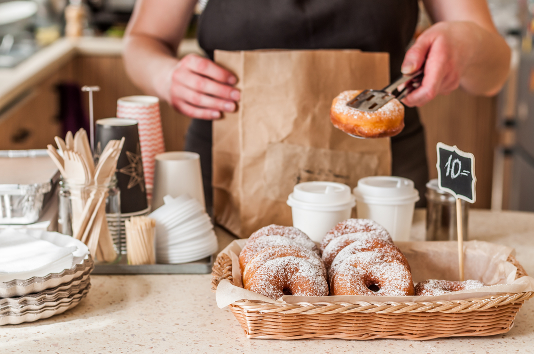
> In the real world, how wide is the wooden sign stick located at 457,185? Answer in mm. Reply in plain English.
roughly 42 mm
> How far away from the viewer does the sugar-dusted donut located at 371,276 sit? Answer in mm. Reply in plain English.
I'd estimate 923 mm.
> What's the range from the camera to the wooden sign stick located at 457,185? Answer in mm. Reply in plain English.
Somewhere near 976 mm.
